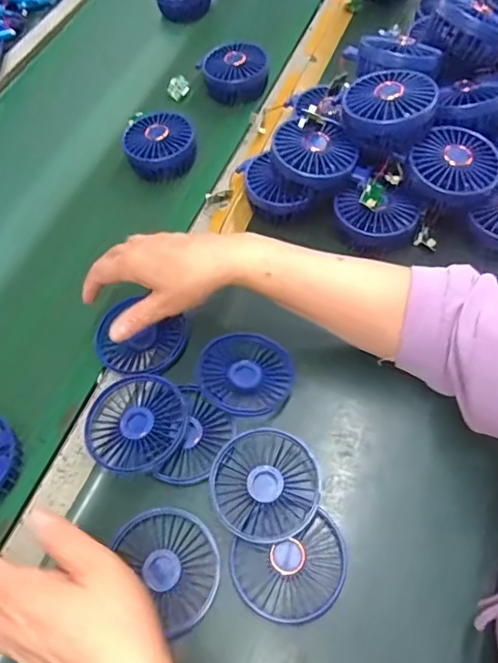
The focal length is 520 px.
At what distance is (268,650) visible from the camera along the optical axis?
1.247 feet

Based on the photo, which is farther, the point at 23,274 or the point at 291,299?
the point at 23,274

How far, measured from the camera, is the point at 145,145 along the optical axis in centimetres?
60.3

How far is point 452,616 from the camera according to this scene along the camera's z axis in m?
0.385

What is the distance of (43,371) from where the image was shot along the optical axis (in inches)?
29.28

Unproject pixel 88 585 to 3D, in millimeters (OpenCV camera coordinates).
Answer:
(-89, 140, 289)

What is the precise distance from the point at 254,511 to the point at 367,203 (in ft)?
1.011

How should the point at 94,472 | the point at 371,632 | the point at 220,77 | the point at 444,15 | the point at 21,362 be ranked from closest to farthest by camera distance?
the point at 371,632, the point at 94,472, the point at 444,15, the point at 220,77, the point at 21,362

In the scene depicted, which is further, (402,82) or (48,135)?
(48,135)

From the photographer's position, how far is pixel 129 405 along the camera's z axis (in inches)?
18.01

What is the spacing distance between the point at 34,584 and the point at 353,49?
56.5 cm

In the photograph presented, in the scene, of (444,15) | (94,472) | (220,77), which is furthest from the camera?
(220,77)

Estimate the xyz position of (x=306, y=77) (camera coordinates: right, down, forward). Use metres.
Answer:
(0.079, -0.348, 0.708)

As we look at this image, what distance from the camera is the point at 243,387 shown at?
1.531ft

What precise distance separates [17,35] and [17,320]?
443 millimetres

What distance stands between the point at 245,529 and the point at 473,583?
0.570 ft

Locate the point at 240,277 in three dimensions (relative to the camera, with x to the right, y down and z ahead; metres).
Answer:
(-0.007, -0.042, 0.406)

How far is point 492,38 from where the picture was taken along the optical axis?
0.528 metres

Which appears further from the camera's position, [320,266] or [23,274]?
[23,274]

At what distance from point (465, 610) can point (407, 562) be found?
0.161ft

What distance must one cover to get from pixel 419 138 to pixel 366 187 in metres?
0.066

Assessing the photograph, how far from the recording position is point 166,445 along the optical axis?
1.454 feet

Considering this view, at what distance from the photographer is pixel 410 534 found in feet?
1.357
